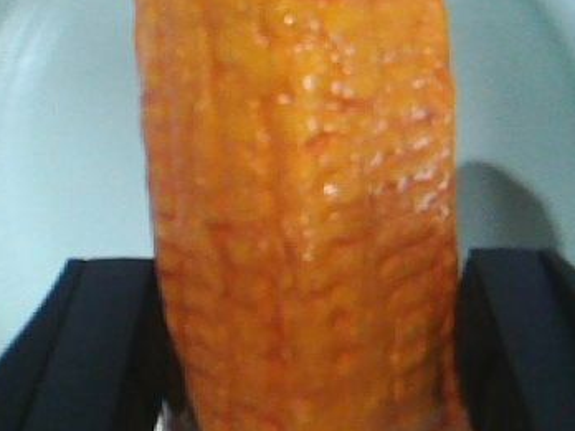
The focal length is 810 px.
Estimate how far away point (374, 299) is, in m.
0.097
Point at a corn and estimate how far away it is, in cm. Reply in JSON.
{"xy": [291, 28], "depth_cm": 9.2}
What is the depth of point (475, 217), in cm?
21.1
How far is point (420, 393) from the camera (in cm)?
10.4
